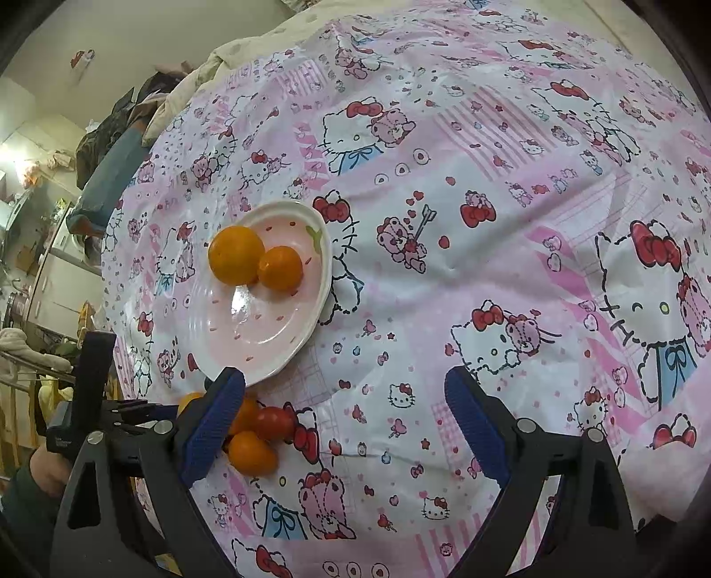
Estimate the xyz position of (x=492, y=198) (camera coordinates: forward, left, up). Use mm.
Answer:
(181, -115, 75)

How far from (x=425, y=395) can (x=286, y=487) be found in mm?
141

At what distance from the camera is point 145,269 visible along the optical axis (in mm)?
391

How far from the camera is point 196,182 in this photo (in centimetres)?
40.8

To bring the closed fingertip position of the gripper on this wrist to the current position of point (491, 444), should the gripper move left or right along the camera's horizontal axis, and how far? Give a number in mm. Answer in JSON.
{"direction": "right", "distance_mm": 43}

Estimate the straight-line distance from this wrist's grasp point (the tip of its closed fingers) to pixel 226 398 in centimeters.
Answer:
5.9

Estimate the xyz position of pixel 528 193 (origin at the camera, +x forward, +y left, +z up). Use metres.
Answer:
(0.167, -0.143, 0.079)

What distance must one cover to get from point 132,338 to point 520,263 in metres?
0.511

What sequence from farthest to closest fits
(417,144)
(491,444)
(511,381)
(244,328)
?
(244,328)
(417,144)
(511,381)
(491,444)

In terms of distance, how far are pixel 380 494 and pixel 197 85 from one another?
1093mm

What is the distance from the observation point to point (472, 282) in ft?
0.613

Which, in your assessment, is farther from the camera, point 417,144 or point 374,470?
point 417,144

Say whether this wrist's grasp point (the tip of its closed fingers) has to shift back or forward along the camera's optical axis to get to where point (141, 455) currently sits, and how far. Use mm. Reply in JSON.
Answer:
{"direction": "back", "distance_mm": 78}

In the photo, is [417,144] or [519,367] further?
[417,144]

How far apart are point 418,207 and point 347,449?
191 millimetres

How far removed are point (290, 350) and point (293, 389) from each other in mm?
38

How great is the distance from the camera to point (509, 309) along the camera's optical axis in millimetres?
164

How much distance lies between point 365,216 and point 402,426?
17.3cm

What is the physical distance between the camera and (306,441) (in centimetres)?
19.6

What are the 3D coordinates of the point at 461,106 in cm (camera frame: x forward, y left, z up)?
(20.7, -11.6, 19.0)

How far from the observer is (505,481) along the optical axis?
0.052m

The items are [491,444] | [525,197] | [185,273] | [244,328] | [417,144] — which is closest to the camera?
[491,444]

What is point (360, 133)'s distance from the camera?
27.8 centimetres

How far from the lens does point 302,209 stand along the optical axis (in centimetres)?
26.0

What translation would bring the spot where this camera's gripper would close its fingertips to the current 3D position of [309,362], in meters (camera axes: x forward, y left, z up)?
(0.087, 0.029, -0.017)

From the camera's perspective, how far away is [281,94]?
360 millimetres
